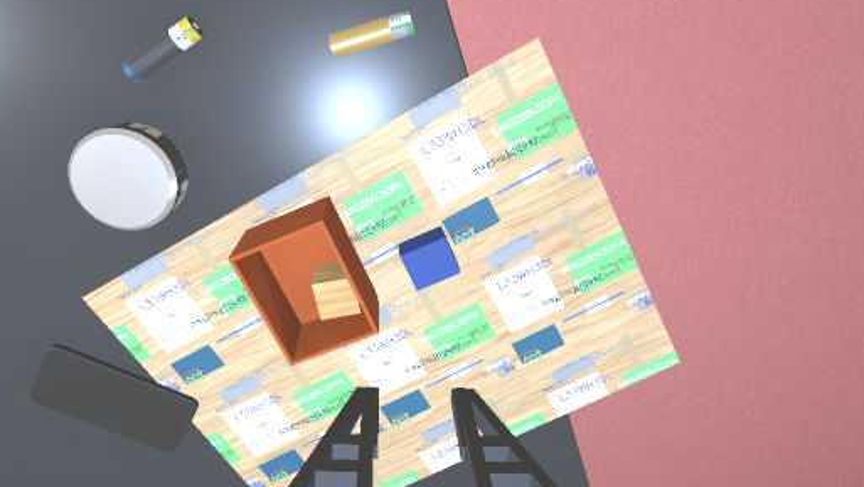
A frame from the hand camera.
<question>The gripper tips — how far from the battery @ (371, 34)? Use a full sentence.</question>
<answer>The battery @ (371, 34) sits 317 mm from the gripper's fingertips.</answer>
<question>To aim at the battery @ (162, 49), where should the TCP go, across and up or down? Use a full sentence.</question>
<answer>The in-plane displacement between the gripper axis and the battery @ (162, 49) amounts to 178 mm to the left and 77 mm up.</answer>
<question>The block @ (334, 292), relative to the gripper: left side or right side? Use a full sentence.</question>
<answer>From the hand's current position, the block @ (334, 292) is to the left.</answer>
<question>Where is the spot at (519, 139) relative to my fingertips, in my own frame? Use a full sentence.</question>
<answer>Reaching the spot at (519, 139) means the fingers travel 107 mm to the right, 3 mm up and 324 mm forward.</answer>
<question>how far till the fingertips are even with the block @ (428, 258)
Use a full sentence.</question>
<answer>To be level with the block @ (428, 258), the gripper must still advance 294 mm.</answer>
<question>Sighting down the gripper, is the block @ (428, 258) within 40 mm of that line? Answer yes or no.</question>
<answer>No.</answer>
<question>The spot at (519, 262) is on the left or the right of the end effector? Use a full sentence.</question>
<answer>With respect to the fingers, the spot at (519, 262) is located on the right.</answer>
